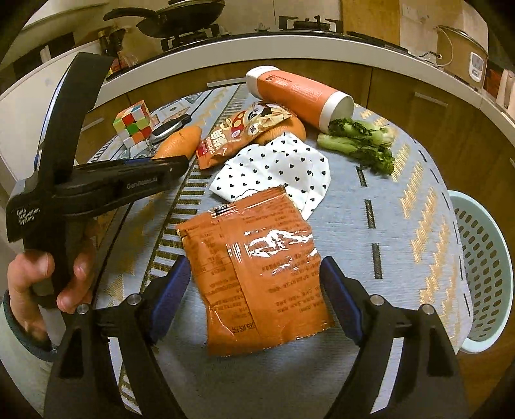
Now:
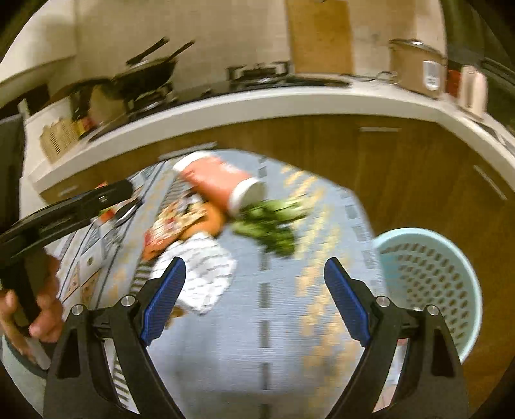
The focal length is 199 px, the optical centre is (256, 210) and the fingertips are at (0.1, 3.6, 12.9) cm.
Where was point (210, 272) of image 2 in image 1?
[302, 180]
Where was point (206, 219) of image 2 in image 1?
[291, 124]
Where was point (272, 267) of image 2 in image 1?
[371, 185]
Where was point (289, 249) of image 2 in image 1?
[388, 168]
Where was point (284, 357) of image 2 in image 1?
[400, 289]
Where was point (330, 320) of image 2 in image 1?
[435, 250]
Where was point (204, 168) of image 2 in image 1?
[284, 76]
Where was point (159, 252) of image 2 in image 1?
[223, 159]
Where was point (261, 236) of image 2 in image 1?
[354, 151]
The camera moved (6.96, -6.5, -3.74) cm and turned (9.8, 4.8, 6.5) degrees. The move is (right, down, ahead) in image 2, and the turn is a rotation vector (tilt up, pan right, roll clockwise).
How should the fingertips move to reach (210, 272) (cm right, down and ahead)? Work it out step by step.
In image 1: (302, 180)
Lens distortion: small
With the camera's turn undone = (302, 180) rotated by (-9.8, -4.8, -6.5) degrees = (283, 210)
Disparity in x = 283 - 210 = 73 px
Pixels from centre = 283 - 256 = 27 px
Depth = (focal length × move right - pixels from centre × move ahead) / disparity = (199 × 6.96 - 27 × (-3.74)) / 73 = (1385.04 - (-100.98)) / 73 = 1486.02 / 73 = 20.4 cm
Right of the camera ≈ -5.0 cm
Down from the camera ≈ 6.8 cm
From the fingertips = (right, down, depth) - fingertips = (-5.0, 6.8, 20.4) - (0.1, 3.6, 12.9) = (-5.1, 3.2, 7.5) cm
Would the fingertips close on that exact spot? no
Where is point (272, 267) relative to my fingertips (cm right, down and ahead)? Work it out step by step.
In image 1: (371, 185)
Lens distortion: too large to triangulate
Estimated depth ≈ 20.0 cm
Right of the camera ≈ 1.7 cm
Down from the camera ≈ 6.0 cm
From the fingertips = (right, down, depth) - fingertips = (1.7, 6.0, 20.0) - (0.1, 3.6, 12.9) = (1.6, 2.4, 7.1) cm
Would the fingertips close on that exact spot? no
